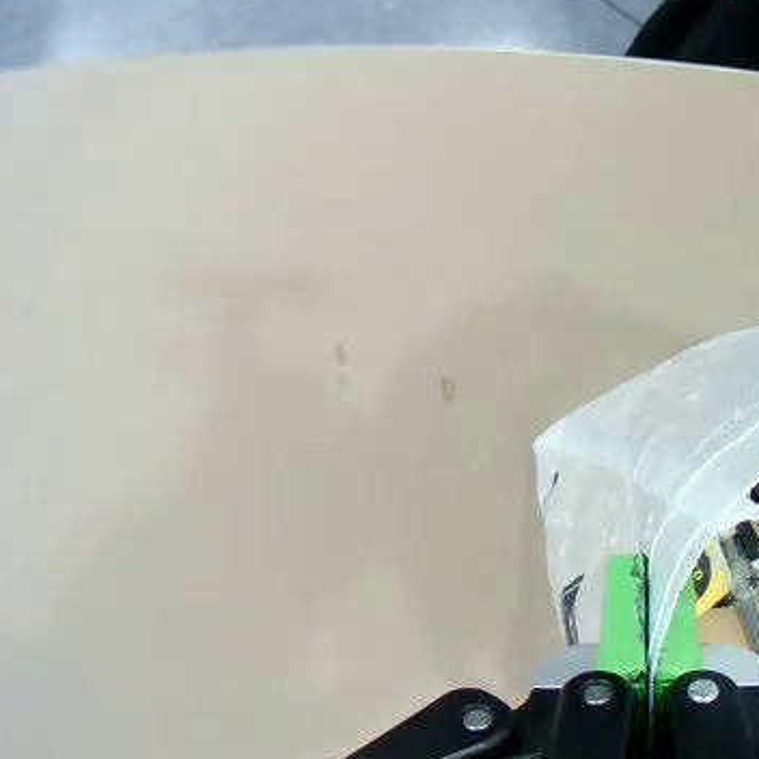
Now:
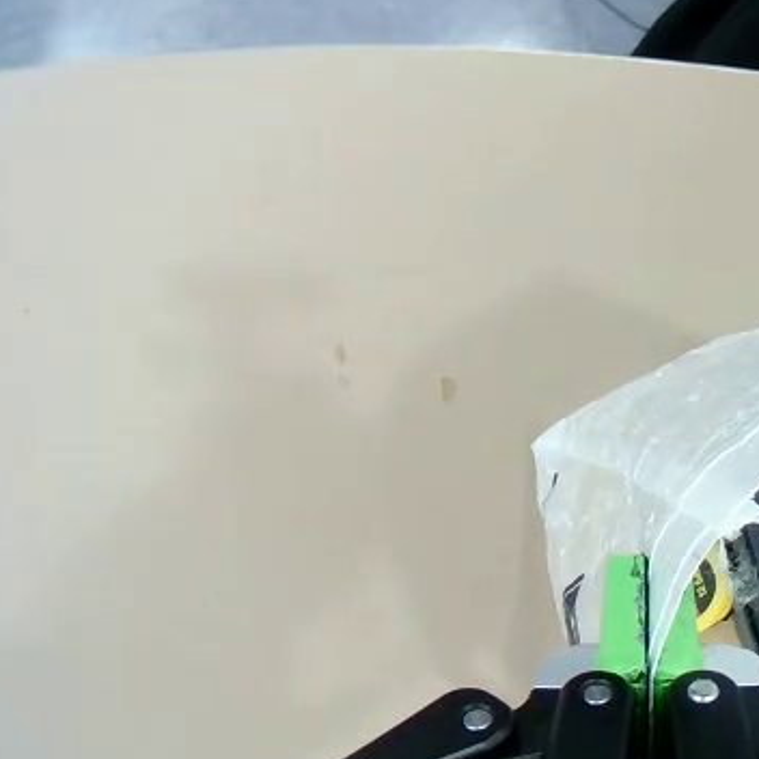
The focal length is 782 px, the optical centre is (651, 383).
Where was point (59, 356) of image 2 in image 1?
[59, 357]
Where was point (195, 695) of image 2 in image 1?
[194, 694]
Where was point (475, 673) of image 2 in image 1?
[473, 672]
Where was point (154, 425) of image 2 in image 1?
[153, 426]
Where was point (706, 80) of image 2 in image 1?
[704, 81]
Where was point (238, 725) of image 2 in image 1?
[237, 724]
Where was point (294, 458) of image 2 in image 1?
[293, 458]
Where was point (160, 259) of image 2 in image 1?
[160, 260]
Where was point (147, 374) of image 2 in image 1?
[147, 374]
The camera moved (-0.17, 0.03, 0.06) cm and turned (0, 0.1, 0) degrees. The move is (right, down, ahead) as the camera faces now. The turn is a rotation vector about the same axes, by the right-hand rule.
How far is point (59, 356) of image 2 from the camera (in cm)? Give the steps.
Same point in image 1: (59, 357)
Lens distortion: too large to triangulate
Estimated depth ≈ 33.5 cm
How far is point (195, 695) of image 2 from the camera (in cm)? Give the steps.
Same point in image 1: (194, 694)
Lens distortion: too large to triangulate
Estimated depth ≈ 34.9 cm
